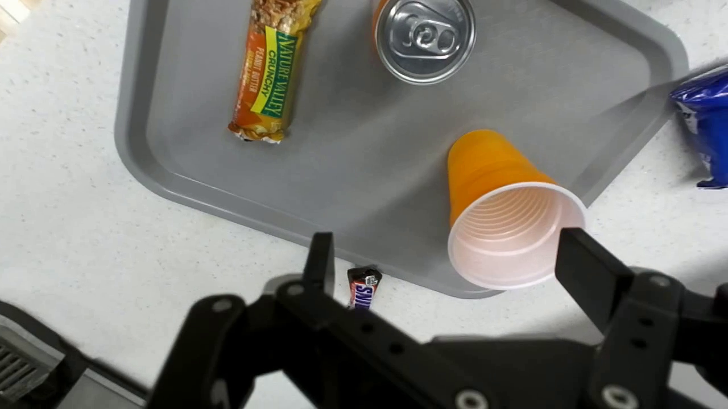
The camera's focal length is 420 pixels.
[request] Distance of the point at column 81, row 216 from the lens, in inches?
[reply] 16.5 in, roughly.
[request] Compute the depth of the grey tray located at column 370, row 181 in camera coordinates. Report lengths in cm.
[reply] That's 39.2 cm.
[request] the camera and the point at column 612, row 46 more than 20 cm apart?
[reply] yep
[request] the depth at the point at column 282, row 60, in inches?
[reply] Estimated at 12.1 in.
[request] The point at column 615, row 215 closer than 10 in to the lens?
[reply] nope
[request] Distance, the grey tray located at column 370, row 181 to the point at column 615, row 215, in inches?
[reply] Straight line: 9.8 in.
